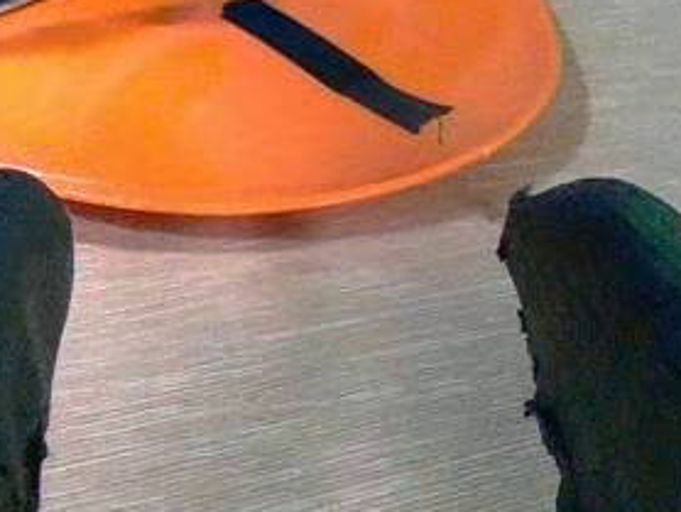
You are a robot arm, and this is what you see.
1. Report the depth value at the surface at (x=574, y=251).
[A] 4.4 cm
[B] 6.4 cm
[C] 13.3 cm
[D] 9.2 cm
[D] 9.2 cm
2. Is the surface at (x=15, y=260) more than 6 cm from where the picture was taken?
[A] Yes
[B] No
[A] Yes
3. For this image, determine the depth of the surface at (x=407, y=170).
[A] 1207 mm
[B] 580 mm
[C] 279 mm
[C] 279 mm
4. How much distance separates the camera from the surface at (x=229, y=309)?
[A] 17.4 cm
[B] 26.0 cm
[B] 26.0 cm
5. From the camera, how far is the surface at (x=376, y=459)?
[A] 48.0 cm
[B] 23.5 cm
[B] 23.5 cm
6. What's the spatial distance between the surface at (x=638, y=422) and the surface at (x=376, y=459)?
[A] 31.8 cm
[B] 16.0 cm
[B] 16.0 cm
